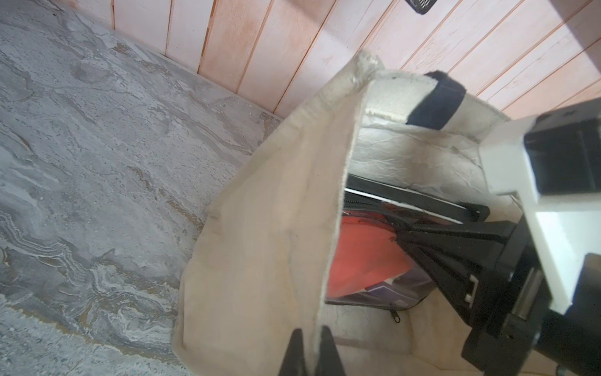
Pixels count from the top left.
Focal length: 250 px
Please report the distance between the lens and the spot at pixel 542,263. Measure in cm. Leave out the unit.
10.2
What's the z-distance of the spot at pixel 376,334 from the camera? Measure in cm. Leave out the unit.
32.6
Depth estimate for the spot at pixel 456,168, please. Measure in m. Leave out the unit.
0.194
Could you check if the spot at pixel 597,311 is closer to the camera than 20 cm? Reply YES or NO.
YES.
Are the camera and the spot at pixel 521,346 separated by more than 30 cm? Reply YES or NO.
NO.
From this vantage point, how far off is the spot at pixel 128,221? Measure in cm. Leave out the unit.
26.7
